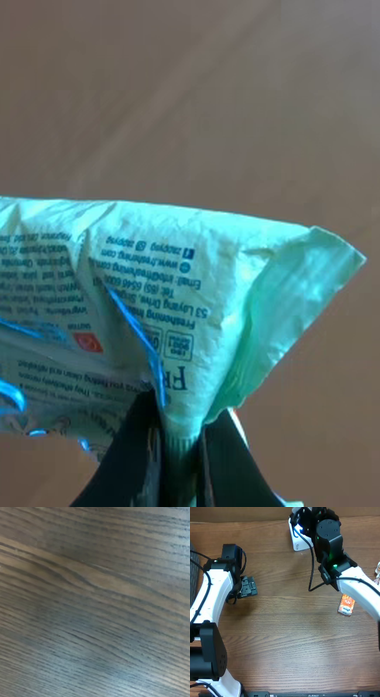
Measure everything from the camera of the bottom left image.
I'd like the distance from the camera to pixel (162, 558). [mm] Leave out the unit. 157
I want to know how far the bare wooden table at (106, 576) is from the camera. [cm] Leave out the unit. 16.8
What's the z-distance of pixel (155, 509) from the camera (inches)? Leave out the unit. 5.9
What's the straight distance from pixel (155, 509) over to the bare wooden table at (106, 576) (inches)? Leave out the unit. 2.2
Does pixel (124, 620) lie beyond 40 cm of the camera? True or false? false
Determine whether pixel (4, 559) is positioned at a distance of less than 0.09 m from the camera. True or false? false
